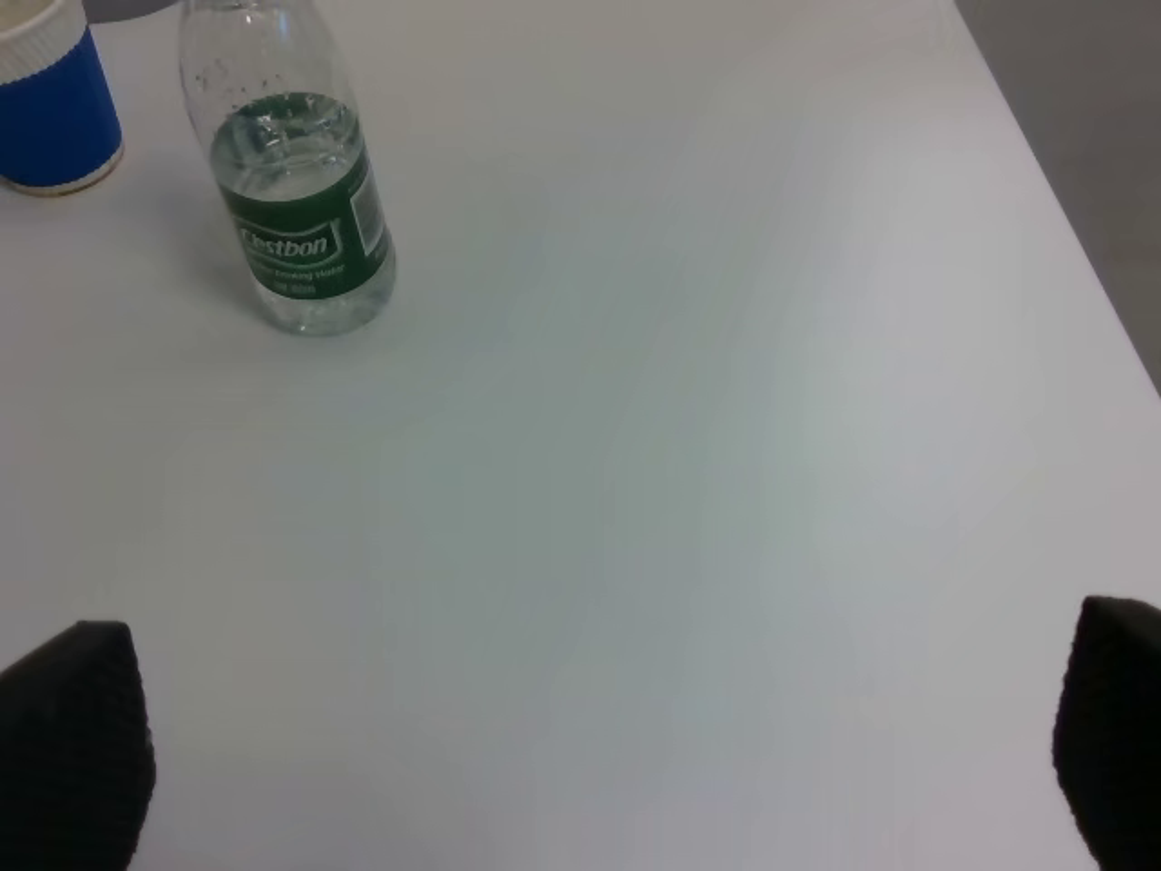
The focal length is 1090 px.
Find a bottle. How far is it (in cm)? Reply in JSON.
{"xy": [273, 107], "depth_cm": 38.2}
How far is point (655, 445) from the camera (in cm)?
43.0
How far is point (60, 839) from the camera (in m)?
0.101
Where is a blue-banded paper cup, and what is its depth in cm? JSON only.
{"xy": [62, 146], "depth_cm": 50.9}
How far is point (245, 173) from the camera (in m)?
0.394
